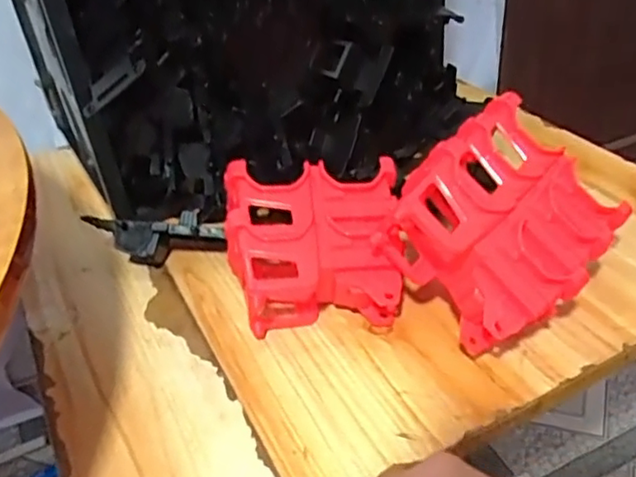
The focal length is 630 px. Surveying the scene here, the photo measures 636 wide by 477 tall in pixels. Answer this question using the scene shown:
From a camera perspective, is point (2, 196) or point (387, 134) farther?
point (387, 134)

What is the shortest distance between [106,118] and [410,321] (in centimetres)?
34.2

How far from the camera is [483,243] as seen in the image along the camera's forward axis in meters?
0.465

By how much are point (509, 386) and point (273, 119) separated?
325 mm

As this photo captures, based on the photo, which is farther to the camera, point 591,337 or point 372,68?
point 372,68

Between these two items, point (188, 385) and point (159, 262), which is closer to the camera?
point (188, 385)

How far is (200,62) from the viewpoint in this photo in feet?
2.095

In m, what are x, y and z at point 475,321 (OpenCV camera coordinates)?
(0.121, 0.064, 0.484)

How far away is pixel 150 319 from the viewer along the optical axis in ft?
1.854

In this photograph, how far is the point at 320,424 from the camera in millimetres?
462

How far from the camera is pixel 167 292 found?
59.3 cm

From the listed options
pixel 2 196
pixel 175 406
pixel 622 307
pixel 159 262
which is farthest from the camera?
pixel 159 262

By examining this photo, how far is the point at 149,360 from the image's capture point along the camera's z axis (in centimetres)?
52.6

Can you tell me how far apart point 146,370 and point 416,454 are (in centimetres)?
22.7

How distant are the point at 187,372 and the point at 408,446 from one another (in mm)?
187

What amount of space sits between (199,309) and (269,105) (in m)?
0.214

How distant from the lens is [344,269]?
1.692 ft

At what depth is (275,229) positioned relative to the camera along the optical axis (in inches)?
20.58

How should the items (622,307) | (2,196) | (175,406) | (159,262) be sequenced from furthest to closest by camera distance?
(159,262)
(622,307)
(175,406)
(2,196)

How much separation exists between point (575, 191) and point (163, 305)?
0.377m

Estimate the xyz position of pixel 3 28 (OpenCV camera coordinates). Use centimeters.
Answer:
(-42.2, -28.2, 84.7)

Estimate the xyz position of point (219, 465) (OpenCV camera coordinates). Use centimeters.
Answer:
(-6.9, 15.8, 43.9)

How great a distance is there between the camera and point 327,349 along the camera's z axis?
0.521 m
